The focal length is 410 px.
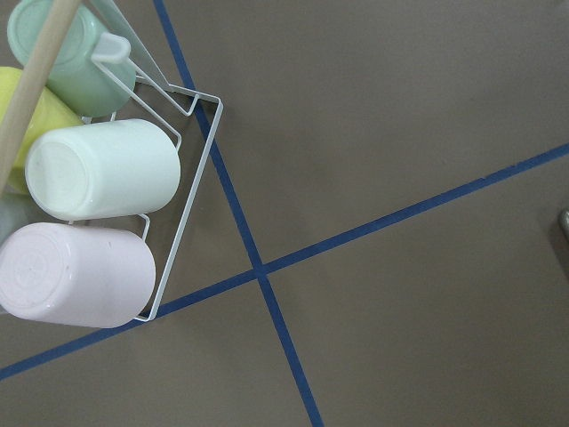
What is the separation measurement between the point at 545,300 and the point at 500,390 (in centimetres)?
9.3

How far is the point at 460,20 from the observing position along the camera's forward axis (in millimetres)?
428

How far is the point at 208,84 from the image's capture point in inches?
17.00

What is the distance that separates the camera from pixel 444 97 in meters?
0.417

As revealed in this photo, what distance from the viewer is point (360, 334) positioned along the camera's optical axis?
38.6cm

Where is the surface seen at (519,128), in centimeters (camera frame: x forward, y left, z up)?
(40.7, -23.2, 8.6)

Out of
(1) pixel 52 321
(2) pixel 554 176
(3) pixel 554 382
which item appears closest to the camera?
(1) pixel 52 321

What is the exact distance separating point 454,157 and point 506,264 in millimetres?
113

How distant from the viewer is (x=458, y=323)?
0.383 m

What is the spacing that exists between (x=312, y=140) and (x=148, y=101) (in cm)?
17.6

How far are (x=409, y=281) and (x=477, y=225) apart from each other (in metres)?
0.085

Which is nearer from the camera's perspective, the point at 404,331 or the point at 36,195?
the point at 36,195

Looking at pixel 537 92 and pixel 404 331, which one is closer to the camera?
pixel 404 331

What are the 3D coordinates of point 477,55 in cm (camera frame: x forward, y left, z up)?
(42.1, -19.7, 16.4)

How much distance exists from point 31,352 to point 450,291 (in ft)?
1.333

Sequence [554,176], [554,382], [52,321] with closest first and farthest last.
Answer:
[52,321], [554,382], [554,176]

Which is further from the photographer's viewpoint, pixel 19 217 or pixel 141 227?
pixel 141 227

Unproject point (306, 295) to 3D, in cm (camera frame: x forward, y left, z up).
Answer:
(39.4, -2.0, -7.6)

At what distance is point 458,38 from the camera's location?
1.396ft

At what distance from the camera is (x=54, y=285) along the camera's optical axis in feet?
0.795

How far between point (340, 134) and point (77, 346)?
33.0 cm

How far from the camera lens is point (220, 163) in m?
0.419

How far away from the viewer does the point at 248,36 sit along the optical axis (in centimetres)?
43.8
